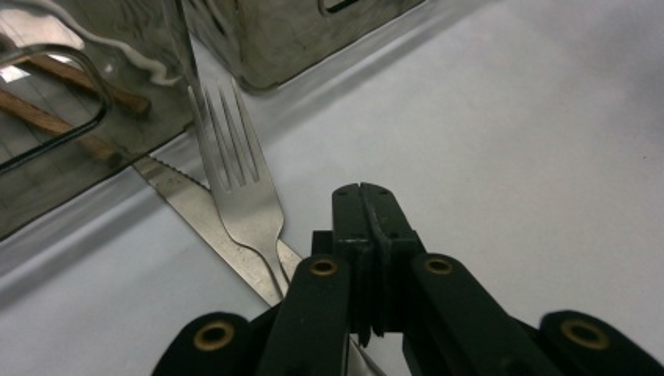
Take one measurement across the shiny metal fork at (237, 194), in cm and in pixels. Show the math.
Physical size: about 2.4 cm
Edges: (216, 202), (273, 183)
Apparent size = sqrt((273 - 216)^2 + (202 - 183)^2) = 60 px
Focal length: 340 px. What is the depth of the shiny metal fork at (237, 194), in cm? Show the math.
Distance from the camera = focal length * physical size / apparent size = 340 * 2.4 / 60 = 13.6 cm
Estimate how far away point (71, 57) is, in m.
0.09
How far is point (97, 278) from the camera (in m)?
0.12
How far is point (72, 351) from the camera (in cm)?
10.9
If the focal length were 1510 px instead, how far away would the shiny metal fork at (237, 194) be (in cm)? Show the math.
Distance from the camera = focal length * physical size / apparent size = 1510 * 2.4 / 60 = 60.4 cm
